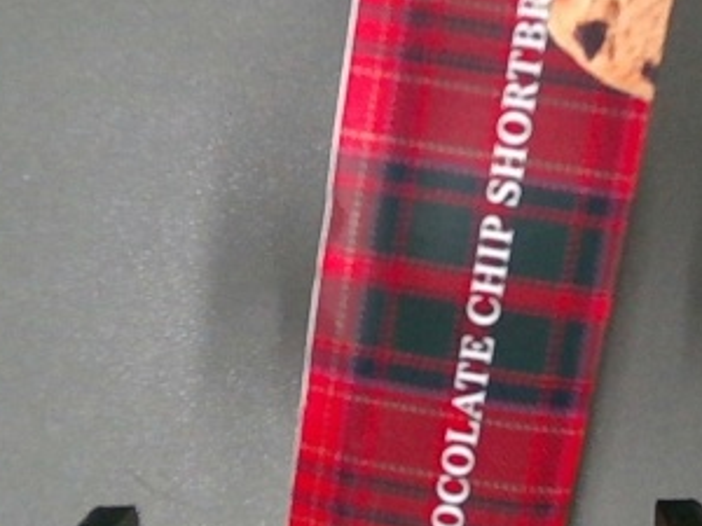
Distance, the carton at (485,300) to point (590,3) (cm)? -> 4.0 cm
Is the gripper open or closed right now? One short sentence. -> The gripper is open, with its tips spread wide apart.
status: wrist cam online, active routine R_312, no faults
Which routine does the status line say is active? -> R_312
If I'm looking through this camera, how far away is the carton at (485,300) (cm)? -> 11.6 cm
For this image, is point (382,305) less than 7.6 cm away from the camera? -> nope
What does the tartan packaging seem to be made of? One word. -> Cardboard
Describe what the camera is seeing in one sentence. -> A red tartan package of chocolate chip shortbread lies on a plain grey surface, with two dark gripper tips at the bottom corners of the view.
